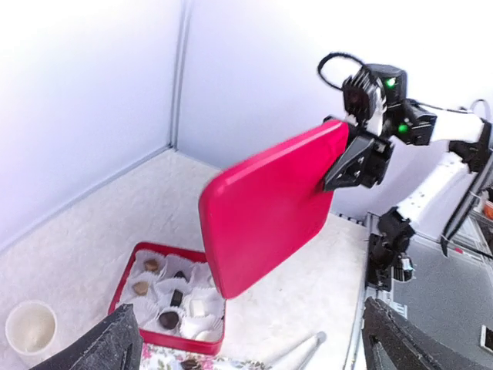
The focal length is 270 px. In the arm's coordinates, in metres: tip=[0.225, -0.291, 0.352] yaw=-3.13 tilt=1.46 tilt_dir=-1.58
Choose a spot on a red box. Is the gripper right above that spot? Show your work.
Red box: at (266, 206)
Where the gripper would land: below the image
Offset right in the image ≈ 0.027 m
Offset up in the image ≈ 0.147 m
Image right, in the arm's axes = (cos(yaw), sin(yaw)) = (cos(-3.13), sin(-3.13)) = (-1.000, -0.012)
Image up, in the arm's axes = (-sin(yaw), cos(yaw)) = (0.012, -1.000)
Move = offset right × image right + offset up × image up = 0.027 × (-1.000, -0.012) + 0.147 × (0.012, -1.000) = (-0.025, -0.147) m
Goal = tip + move = (0.225, -0.291) + (-0.025, -0.147) = (0.200, -0.438) m
Length of the move = √((-0.025)² + (-0.147)²) = 0.149 m
Lined up (within 0.02 m)? 0.149 ≥ 0.02, so no
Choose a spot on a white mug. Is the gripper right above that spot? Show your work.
White mug: at (31, 327)
Where the gripper would land: below the image
Offset right in the image ≈ -0.287 m
Offset up in the image ≈ 0.076 m
Image right, in the arm's axes = (cos(yaw), sin(yaw)) = (cos(-3.13), sin(-3.13)) = (-1.000, -0.012)
Image up, in the arm's axes = (-sin(yaw), cos(yaw)) = (0.012, -1.000)
Move = offset right × image right + offset up × image up = -0.287 × (-1.000, -0.012) + 0.076 × (0.012, -1.000) = (0.288, -0.073) m
Goal = tip + move = (0.225, -0.291) + (0.288, -0.073) = (0.513, -0.364) m
Length of the move = √(0.288² + (-0.073)²) = 0.297 m
Lined up (within 0.02 m)? 0.297 ≥ 0.02, so no
